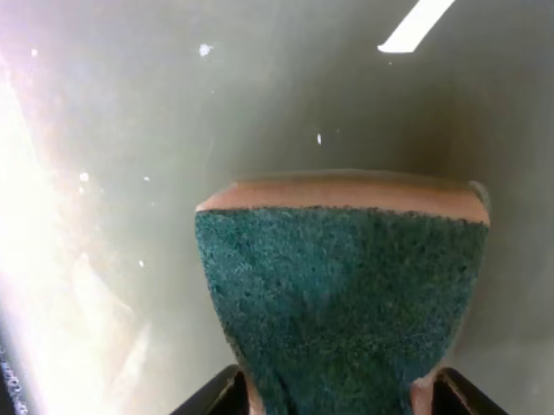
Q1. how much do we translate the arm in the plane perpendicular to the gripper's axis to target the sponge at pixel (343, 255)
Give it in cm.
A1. right: 0.1, then up: 3.6

